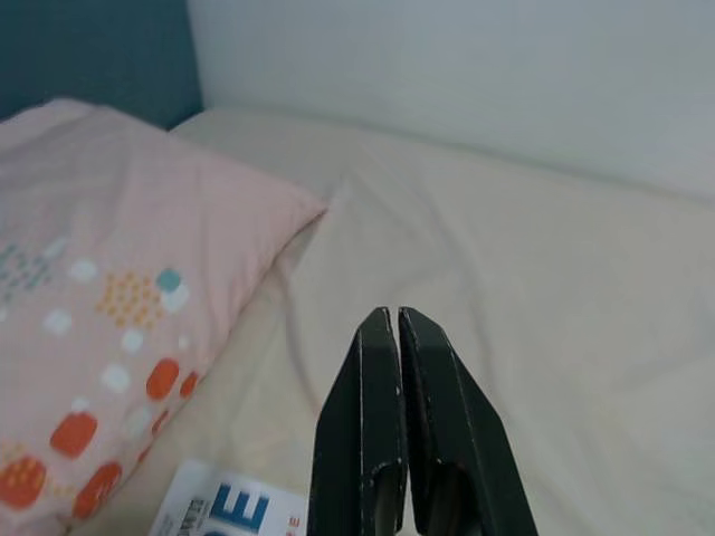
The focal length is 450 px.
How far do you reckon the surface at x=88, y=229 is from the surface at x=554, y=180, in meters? Around 0.705 m.
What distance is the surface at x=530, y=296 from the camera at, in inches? Around 22.4 in.
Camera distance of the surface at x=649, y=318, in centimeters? Around 55.6 cm.
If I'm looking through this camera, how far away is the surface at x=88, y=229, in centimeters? Around 42.9 cm.
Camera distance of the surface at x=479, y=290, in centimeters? Around 57.0 cm.
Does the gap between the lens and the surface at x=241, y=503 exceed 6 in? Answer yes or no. Yes.
